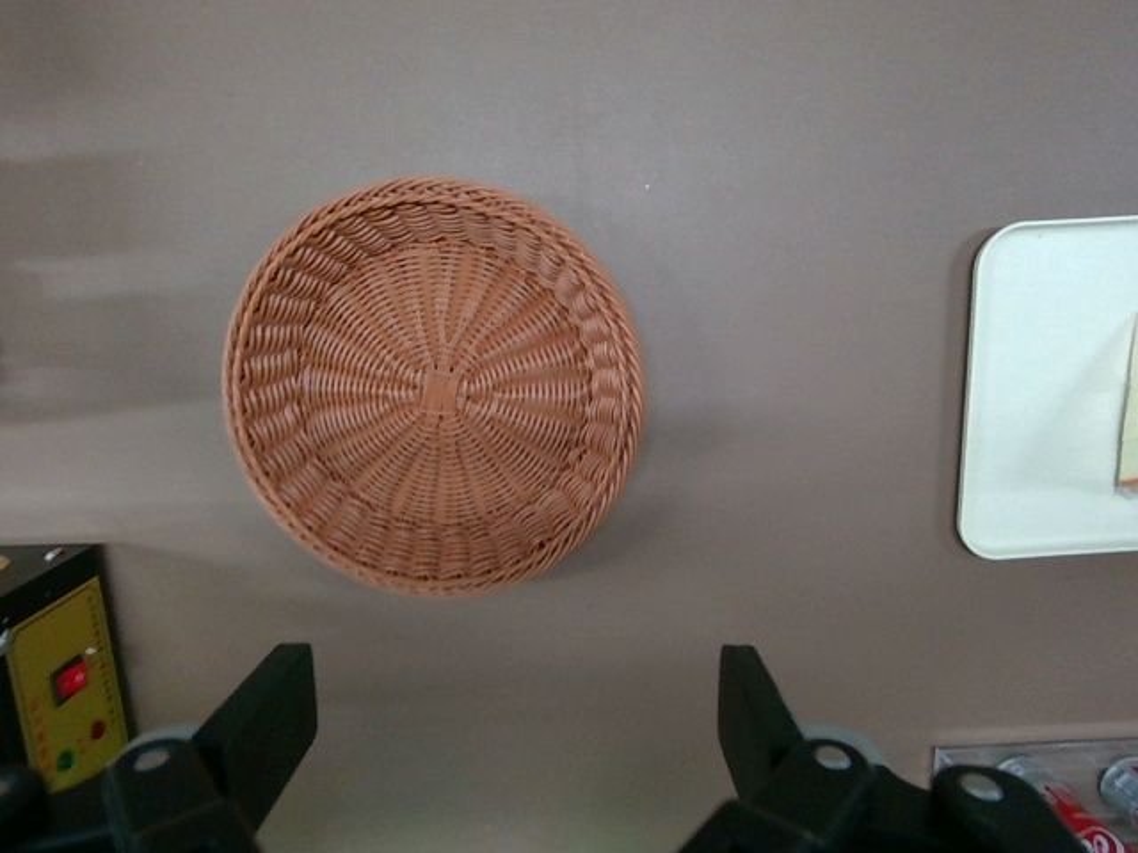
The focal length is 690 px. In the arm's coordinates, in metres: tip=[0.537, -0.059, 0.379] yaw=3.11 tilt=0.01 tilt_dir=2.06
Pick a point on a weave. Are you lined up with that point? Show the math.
Weave: at (431, 382)
Where the gripper would land: (551, 418)
Gap right in the image ≈ -0.090 m
Gap up in the image ≈ 0.028 m
Image right, in the arm's axes = (cos(yaw), sin(yaw)) = (cos(3.11), sin(3.11)) = (-1.000, 0.032)
Image up, in the arm's axes = (-sin(yaw), cos(yaw)) = (-0.032, -1.000)
Move = gap right × image right + gap up × image up = -0.090 × (-1.000, 0.032) + 0.028 × (-0.032, -1.000) = (0.089, -0.031) m
New position = tip + move = (0.537, -0.059) + (0.089, -0.031) = (0.626, -0.090) m
Distance to move = √(0.089² + (-0.031)²) = 0.094 m
Lined up (within 0.02 m)? 0.094 ≥ 0.02, so no
